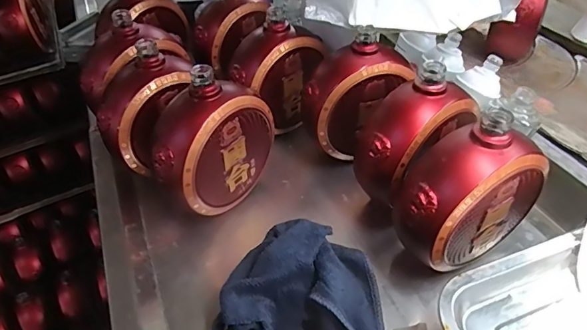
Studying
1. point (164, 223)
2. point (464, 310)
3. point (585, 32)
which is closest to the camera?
point (464, 310)

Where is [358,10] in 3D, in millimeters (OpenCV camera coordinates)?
(69, -164, 447)

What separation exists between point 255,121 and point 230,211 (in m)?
0.11

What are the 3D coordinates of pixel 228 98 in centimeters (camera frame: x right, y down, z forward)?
(-6.2, -6.3, 40.0)

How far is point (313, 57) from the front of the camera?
0.51 metres

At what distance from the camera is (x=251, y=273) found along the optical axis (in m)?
0.36

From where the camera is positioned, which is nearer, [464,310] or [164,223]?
[464,310]

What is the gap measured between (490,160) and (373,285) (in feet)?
0.47

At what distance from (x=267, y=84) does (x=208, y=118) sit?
0.13 m

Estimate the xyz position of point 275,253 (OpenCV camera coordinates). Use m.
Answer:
(-0.015, 0.075, 0.355)

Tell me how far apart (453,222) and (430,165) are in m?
0.05

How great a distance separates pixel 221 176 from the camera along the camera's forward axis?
42.6 cm

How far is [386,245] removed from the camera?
43.4cm

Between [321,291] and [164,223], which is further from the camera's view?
[164,223]

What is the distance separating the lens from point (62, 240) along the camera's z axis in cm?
103.0

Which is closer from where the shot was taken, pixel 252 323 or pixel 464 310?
pixel 464 310

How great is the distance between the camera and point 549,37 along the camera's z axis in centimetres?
66.5

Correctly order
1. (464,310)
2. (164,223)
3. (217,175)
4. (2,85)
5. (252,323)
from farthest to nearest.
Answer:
(2,85) > (164,223) > (217,175) > (252,323) > (464,310)

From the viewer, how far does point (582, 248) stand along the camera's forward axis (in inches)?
13.47

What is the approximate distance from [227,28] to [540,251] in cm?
45.0

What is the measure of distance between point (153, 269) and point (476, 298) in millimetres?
291

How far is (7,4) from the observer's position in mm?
809

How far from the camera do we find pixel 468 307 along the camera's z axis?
30.7cm
